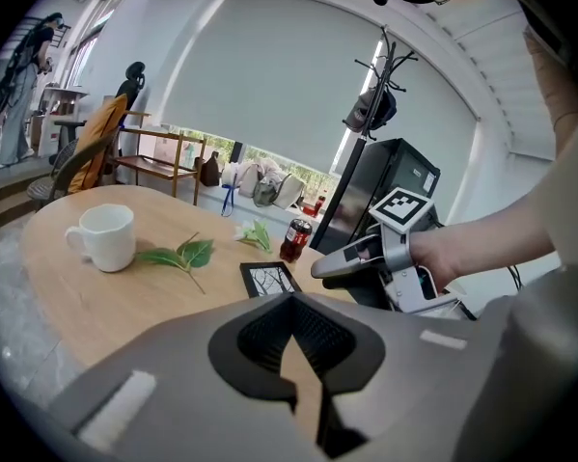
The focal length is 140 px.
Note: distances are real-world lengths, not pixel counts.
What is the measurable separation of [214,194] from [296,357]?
1142 mm

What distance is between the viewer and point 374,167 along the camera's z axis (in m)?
0.716

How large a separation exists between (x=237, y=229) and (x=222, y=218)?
0.401ft

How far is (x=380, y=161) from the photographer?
66.9cm

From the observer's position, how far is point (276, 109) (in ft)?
3.137

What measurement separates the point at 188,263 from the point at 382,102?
1.034 metres

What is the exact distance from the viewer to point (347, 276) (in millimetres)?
204

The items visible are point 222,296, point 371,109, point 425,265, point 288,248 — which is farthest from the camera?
point 371,109

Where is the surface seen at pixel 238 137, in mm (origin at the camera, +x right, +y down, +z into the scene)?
(-423, -776, 1049)

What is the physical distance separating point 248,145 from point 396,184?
1.106 m

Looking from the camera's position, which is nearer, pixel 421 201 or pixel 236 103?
pixel 421 201

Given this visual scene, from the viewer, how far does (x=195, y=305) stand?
20.4 cm

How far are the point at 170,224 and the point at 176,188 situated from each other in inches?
20.36

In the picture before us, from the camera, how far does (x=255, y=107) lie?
94.7 cm

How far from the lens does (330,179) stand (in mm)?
1257

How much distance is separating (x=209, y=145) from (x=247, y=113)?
601mm

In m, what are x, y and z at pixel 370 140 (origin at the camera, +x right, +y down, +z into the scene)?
(0.699, -0.779, 1.026)

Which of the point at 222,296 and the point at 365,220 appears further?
the point at 365,220

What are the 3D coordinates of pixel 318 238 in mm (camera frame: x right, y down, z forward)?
(179, 47, 865)

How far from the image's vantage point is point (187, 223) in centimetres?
37.8

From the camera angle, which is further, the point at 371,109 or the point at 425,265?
the point at 371,109

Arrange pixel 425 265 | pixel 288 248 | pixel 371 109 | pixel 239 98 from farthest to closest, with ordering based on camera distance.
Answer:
pixel 239 98
pixel 371 109
pixel 288 248
pixel 425 265

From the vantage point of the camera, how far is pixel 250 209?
1.103m
